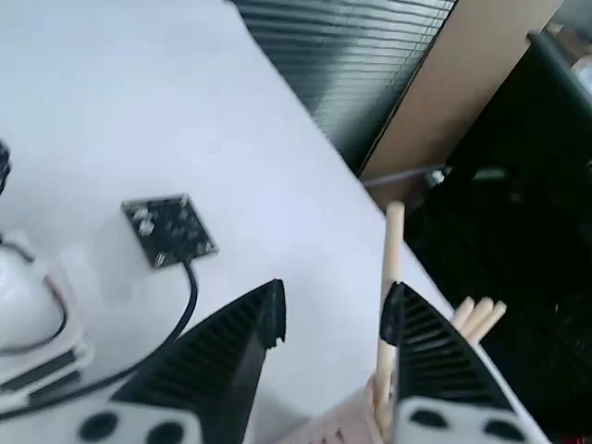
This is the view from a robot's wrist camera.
Operator: Which one is closer up, the spot at pixel [282, 425] or the spot at pixel [207, 170]?
Robot: the spot at pixel [282, 425]
Operator: I'm trying to tell which is farther from the camera, the spot at pixel [420, 221] or the spot at pixel [226, 391].
Robot: the spot at pixel [420, 221]
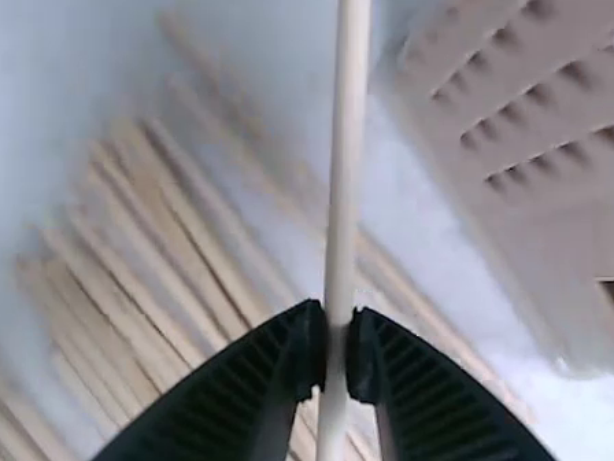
Operator: Which one is closer up, the spot at pixel [355, 137] or the spot at pixel [298, 8]?
Robot: the spot at pixel [355, 137]
Operator: I'm trying to tell which is farther from the camera, the spot at pixel [528, 360] or the spot at pixel [396, 375].
Robot: the spot at pixel [528, 360]
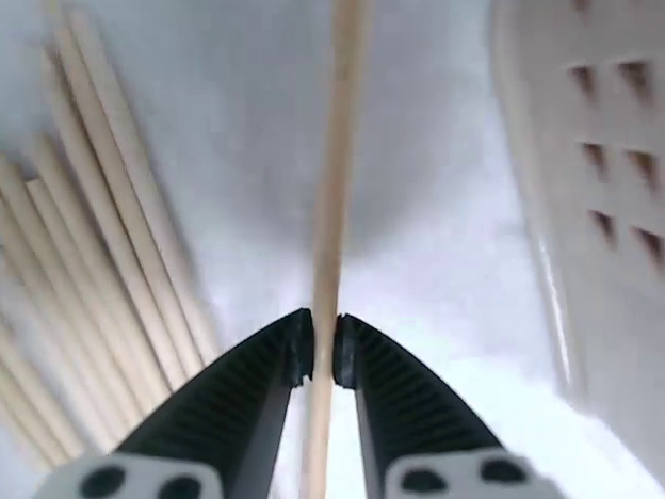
Operator: Which one is closer up, the single chopstick @ [337, 155] or the spot at pixel [385, 390]?
Robot: the spot at pixel [385, 390]
